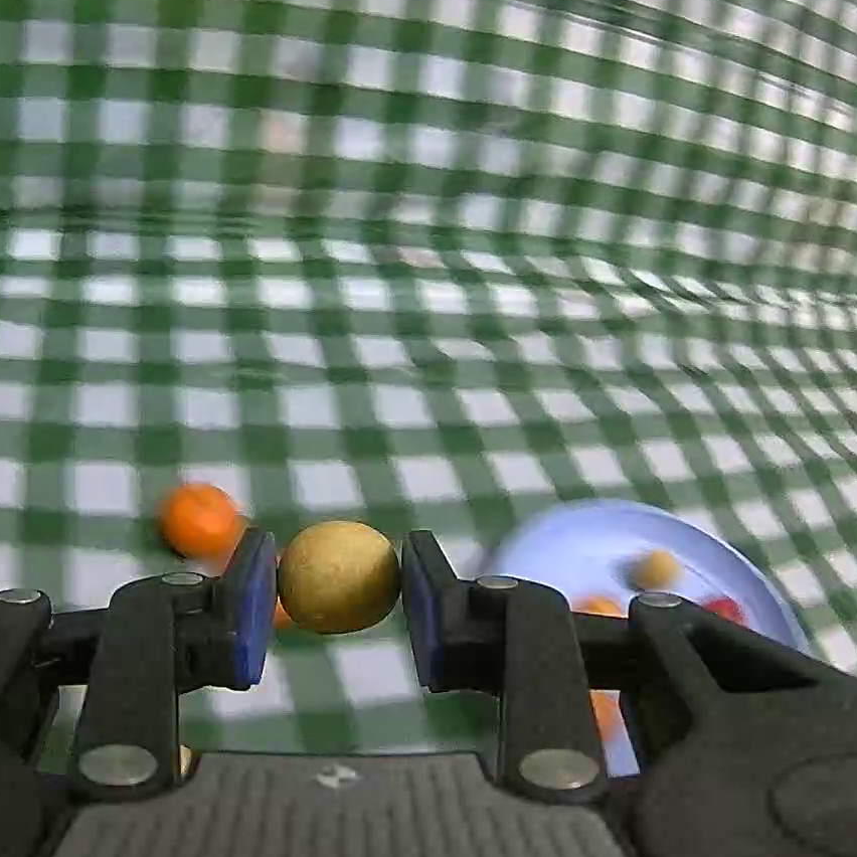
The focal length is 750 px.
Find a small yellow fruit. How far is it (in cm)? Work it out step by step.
Position in the image: (338, 568)
Opposite edges: (338, 521), (338, 633)
Size in the image = 633 - 521 = 112 px
True size: about 2.2 cm
Depth = focal length * true size / size in the image = 750 * 2.2 / 112 = 14.7 cm
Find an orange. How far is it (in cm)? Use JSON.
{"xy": [198, 519], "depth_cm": 35.3}
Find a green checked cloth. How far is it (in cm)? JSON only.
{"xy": [310, 115], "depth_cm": 55.5}
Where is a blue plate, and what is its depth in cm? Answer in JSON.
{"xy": [583, 550], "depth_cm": 40.1}
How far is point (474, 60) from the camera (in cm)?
56.5
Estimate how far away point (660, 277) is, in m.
0.690
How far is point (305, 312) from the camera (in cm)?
52.7
